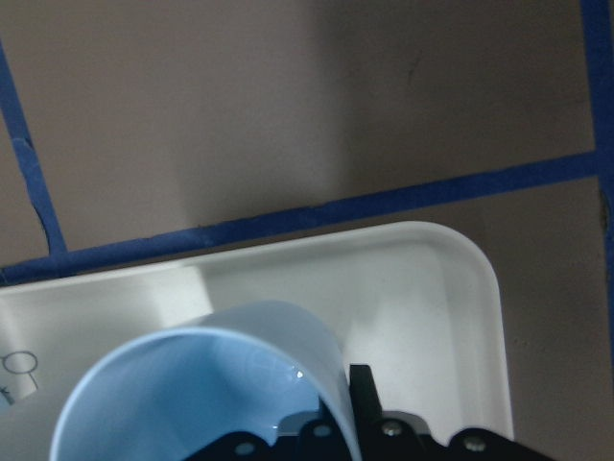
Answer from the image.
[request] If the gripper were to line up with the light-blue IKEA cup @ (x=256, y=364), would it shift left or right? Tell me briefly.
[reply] Left, as far as I can tell.
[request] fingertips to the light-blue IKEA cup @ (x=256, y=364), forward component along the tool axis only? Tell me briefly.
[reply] About 29 mm along the axis.
